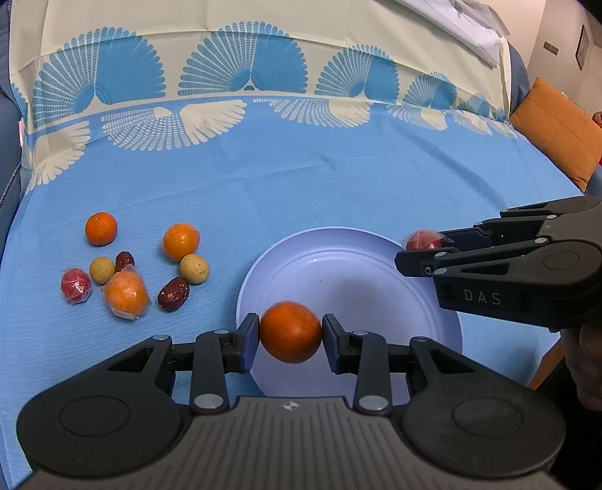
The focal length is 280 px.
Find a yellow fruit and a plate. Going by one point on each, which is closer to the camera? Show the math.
Yellow fruit: at (193, 266), depth ≈ 23.4 cm
Plate: at (343, 273), depth ≈ 27.0 cm
Compare the depths: 23.4 < 27.0
Closer to the camera: yellow fruit
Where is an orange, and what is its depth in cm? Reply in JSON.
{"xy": [180, 239], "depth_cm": 24.1}
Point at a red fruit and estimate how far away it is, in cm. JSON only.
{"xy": [76, 286], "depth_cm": 19.2}
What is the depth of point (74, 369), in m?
0.16
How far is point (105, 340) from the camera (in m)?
0.19
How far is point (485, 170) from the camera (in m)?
0.51
